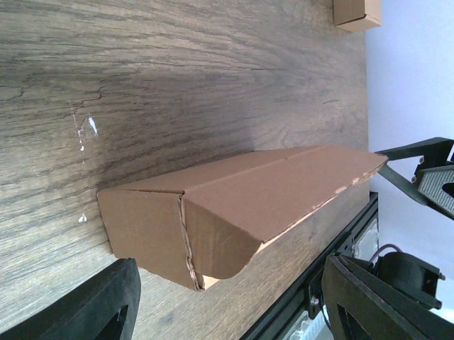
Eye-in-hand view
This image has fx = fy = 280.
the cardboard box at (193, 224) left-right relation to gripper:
left
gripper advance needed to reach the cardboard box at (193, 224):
3.8 centimetres
